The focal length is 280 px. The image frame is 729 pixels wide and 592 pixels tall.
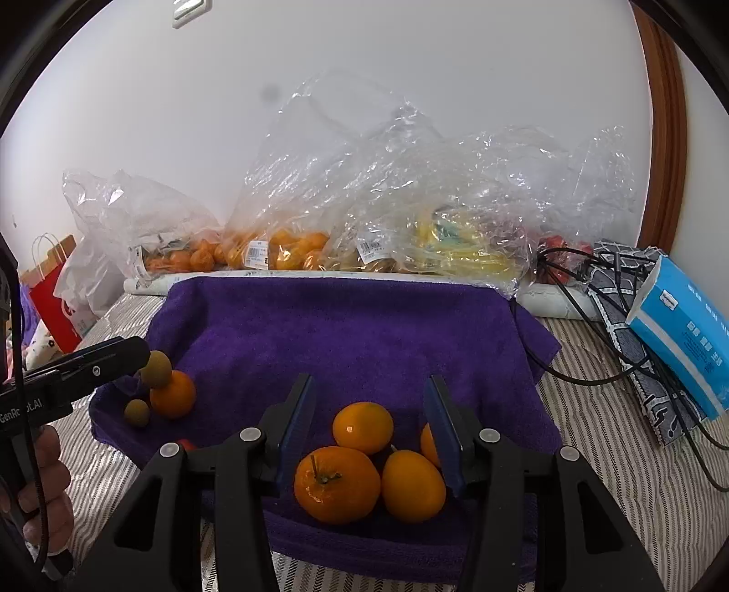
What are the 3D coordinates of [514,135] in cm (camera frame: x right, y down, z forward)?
(12.4, -15.1, 18.3)

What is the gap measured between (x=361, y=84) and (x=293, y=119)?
4.52 inches

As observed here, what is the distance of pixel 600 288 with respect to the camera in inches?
8.38

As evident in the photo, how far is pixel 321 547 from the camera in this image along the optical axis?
9.0cm

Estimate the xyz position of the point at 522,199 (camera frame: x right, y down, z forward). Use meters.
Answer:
(0.150, -0.109, 0.232)

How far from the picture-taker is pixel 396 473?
4.78 inches

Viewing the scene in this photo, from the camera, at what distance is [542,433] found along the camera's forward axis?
116 mm

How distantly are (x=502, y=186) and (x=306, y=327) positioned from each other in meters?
0.238

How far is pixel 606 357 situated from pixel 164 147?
713mm

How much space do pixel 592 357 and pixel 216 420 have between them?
324mm

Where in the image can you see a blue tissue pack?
[679, 328]

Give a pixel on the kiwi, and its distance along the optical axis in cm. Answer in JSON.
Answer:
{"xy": [156, 369], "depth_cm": 15.5}

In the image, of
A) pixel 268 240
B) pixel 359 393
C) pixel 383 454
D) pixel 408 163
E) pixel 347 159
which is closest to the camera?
pixel 383 454

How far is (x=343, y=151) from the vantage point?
1.017 ft

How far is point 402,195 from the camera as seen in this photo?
0.296m

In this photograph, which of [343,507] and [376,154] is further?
[376,154]

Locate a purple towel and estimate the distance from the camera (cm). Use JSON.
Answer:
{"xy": [346, 328], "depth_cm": 25.0}

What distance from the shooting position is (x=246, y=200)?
345mm

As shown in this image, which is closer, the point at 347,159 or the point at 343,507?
the point at 343,507

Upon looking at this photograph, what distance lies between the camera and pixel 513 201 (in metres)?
0.238
